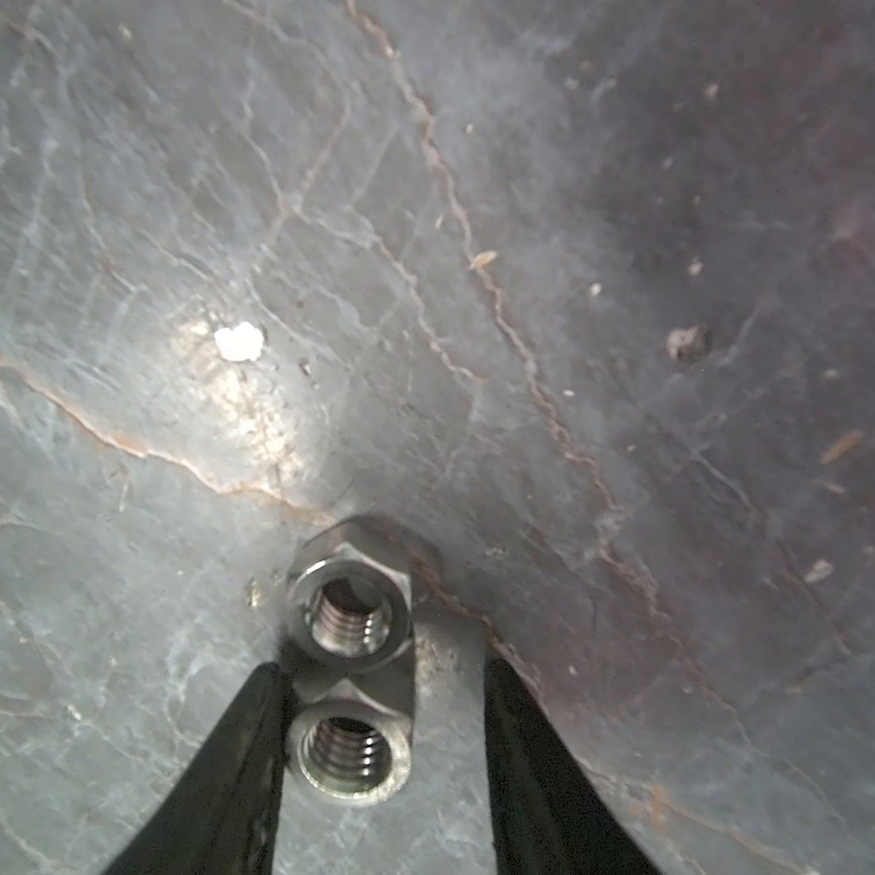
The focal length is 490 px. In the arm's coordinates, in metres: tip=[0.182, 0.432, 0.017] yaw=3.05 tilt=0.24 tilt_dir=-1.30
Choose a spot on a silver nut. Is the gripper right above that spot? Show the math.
Silver nut: pixel (350, 572)
Where the gripper would land: (381, 679)
Error right in the image ≈ -0.004 m
Error up in the image ≈ 0.029 m
Image right, in the arm's axes = (cos(yaw), sin(yaw)) = (cos(3.05), sin(3.05)) = (-0.996, 0.091)
Image up, in the arm's axes = (-sin(yaw), cos(yaw)) = (-0.091, -0.996)
Move = error right · image right + error up · image up = -0.004 · (-0.996, 0.091) + 0.029 · (-0.091, -0.996) = (0.001, -0.029) m
Goal = tip + move = (0.182, 0.432) + (0.001, -0.029) = (0.183, 0.403) m
Length of the move = √(0.001² + (-0.029)²) = 0.029 m
Lined up (within 0.02 m)? 0.029 ≥ 0.02, so no
